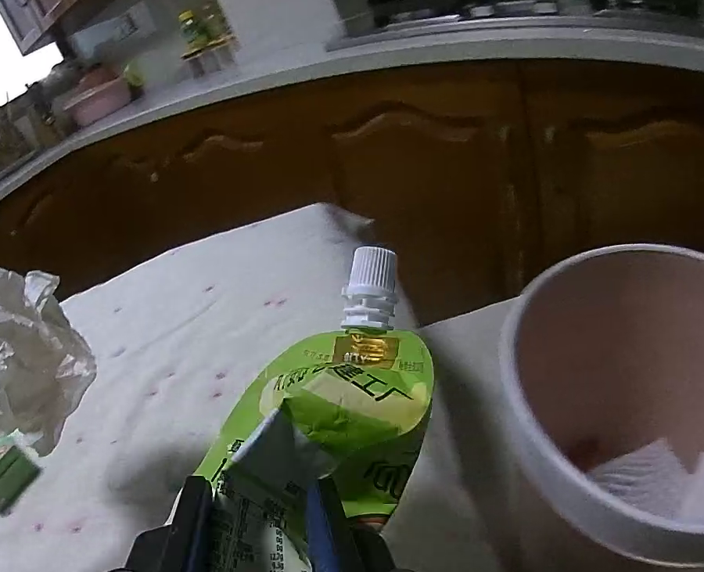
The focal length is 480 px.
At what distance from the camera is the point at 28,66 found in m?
1.683

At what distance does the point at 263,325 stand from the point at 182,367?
0.068m

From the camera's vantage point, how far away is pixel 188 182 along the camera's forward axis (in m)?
1.154

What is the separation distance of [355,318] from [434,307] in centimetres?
84.9

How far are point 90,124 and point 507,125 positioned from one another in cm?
167.4

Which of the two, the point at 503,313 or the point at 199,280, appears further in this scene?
the point at 503,313

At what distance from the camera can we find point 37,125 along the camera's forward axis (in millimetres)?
1529

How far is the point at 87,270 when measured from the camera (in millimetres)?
1410

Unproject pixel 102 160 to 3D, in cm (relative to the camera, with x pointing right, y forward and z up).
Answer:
(-73.9, 130.6, 41.6)

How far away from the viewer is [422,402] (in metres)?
0.116

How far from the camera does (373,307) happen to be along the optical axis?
15.2cm

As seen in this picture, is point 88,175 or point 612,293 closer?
point 612,293

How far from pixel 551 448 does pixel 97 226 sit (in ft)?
5.169

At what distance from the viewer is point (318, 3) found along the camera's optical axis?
99.6 centimetres

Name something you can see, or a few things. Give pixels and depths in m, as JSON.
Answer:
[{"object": "pink waste bin", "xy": [666, 393], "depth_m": 0.312}, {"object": "green spouted juice pouch", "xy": [323, 424], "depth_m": 0.118}]

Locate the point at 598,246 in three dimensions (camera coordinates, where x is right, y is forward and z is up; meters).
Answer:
(0.396, 0.701, 0.077)

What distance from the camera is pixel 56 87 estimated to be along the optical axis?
162.1cm

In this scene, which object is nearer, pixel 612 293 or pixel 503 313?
pixel 612 293
